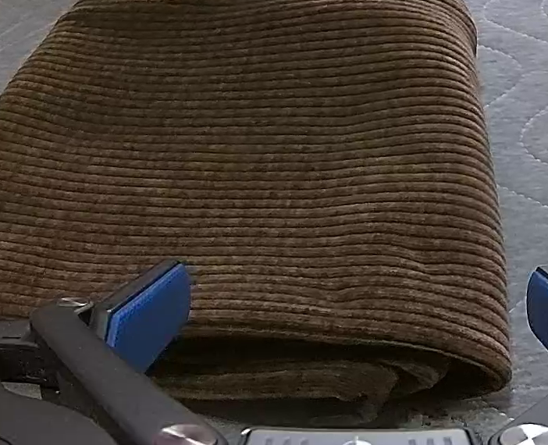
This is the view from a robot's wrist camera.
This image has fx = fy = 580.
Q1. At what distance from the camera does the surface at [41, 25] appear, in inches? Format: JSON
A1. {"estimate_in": 21.8}

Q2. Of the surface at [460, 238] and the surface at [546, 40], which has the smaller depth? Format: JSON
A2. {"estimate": "surface at [460, 238]"}

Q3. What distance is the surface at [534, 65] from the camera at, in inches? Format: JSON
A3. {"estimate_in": 15.4}

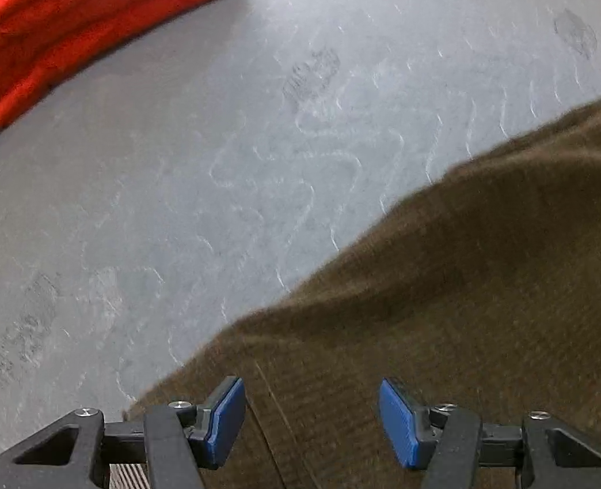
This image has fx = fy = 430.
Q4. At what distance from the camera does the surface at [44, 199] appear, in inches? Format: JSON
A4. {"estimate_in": 19.5}

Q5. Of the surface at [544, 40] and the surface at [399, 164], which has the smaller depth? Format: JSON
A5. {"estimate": "surface at [399, 164]"}

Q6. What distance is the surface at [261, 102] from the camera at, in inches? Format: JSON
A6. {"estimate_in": 19.5}

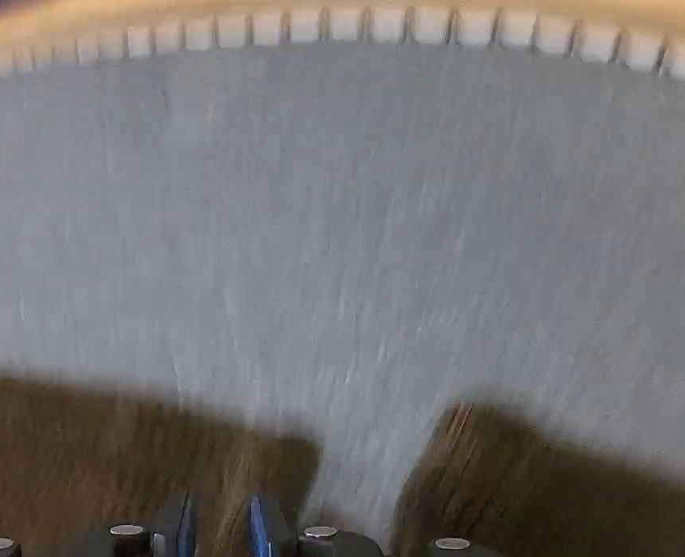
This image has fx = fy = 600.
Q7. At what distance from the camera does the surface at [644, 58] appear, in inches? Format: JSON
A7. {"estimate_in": 15.4}

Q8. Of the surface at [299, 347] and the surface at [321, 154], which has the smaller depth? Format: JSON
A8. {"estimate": "surface at [299, 347]"}

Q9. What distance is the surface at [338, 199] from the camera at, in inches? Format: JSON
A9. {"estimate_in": 13.6}

